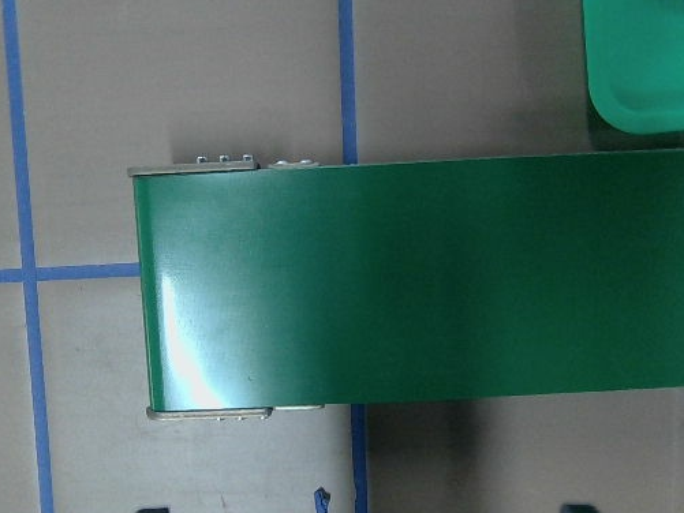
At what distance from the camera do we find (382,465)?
1.544 feet

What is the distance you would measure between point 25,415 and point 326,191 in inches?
11.40

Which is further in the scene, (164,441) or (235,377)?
(164,441)

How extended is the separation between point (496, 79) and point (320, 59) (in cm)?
12.7

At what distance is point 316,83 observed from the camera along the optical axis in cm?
45.8

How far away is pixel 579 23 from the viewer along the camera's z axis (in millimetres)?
459

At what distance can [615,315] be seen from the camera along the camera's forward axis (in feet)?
1.30

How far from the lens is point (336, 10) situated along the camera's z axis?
1.497 feet

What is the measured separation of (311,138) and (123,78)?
5.61 inches

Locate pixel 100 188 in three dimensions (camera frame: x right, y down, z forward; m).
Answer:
(-0.177, -0.049, 0.458)

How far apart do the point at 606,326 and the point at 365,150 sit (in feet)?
0.66

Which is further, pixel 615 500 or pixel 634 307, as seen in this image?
pixel 615 500

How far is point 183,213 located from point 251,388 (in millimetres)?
117

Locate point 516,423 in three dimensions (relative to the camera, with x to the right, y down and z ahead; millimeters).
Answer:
(130, 125, 471)

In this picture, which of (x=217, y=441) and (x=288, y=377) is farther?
(x=217, y=441)

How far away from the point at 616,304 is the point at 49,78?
0.42 m

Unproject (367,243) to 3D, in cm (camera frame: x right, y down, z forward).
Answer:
(1.6, -0.8, 39.1)

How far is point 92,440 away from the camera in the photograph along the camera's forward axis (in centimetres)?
46.6

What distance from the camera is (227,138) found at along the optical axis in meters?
0.46

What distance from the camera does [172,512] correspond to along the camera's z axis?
0.47m

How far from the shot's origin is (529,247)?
1.291ft
